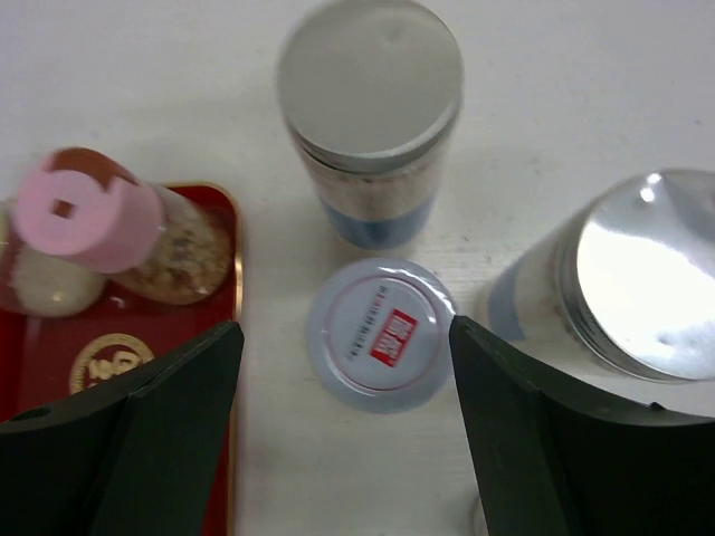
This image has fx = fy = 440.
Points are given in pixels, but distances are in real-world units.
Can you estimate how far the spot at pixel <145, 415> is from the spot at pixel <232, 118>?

26.2cm

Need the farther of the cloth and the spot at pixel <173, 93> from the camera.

Not in view

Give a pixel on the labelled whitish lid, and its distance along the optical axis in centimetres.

<380, 332>, 17.3cm

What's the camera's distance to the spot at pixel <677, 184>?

12.1cm

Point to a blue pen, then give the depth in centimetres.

No blue pen visible

